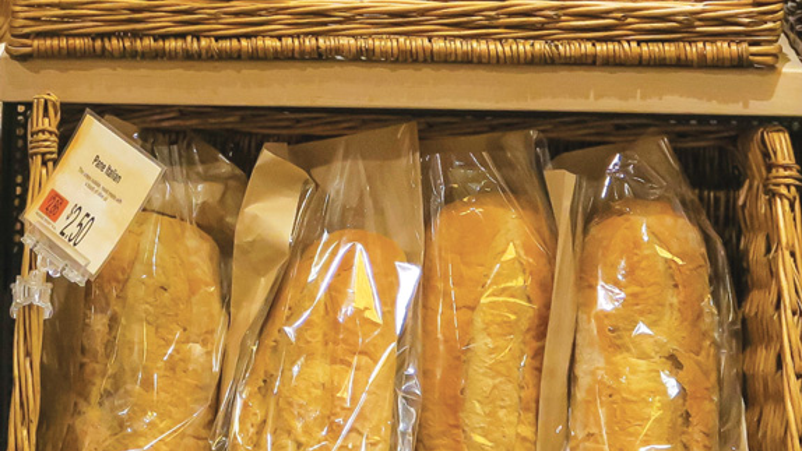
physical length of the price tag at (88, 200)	0.1 m
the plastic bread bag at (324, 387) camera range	1.8 m
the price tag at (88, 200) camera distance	1.8 m
